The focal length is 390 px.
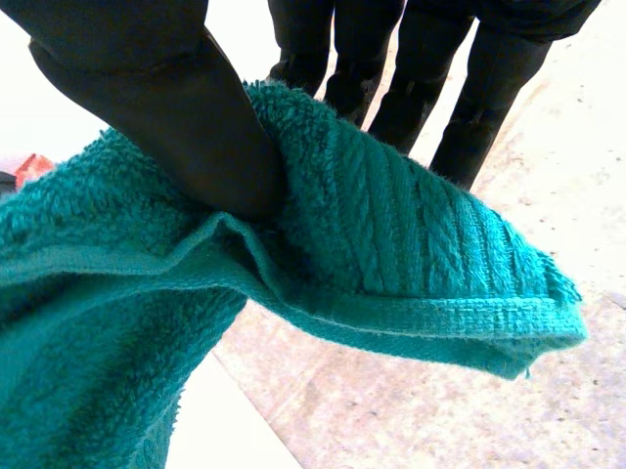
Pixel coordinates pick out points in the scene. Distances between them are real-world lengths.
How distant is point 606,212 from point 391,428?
0.51 m

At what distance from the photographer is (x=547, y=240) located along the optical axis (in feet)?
2.12

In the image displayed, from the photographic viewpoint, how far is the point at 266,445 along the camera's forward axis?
685mm

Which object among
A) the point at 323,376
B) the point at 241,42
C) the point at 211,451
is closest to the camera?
the point at 211,451

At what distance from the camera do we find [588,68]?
69.3 centimetres

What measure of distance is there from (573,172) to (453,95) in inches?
10.57

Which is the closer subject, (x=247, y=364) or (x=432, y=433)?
(x=432, y=433)

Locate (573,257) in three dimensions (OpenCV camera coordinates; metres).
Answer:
(0.432, 0.043, 0.625)

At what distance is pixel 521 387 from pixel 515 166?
380mm

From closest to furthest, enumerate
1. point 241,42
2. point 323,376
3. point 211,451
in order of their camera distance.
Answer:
point 211,451
point 323,376
point 241,42

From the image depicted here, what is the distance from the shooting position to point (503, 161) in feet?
2.33

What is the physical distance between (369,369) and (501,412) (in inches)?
8.70

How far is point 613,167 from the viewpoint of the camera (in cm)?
63.7

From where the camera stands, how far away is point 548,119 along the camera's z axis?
697 millimetres

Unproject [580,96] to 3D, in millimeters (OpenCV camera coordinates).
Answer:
(487, -243, 686)

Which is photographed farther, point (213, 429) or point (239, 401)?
point (239, 401)

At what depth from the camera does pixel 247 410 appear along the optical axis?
0.74 metres

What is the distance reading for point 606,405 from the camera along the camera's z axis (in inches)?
22.01

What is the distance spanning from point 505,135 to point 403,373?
1.577 ft

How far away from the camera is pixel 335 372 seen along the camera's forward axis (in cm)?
72.6

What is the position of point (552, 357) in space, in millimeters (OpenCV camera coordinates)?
(381, 198, 599)

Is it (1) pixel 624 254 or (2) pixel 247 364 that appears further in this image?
(2) pixel 247 364

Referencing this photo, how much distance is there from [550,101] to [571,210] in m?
0.21
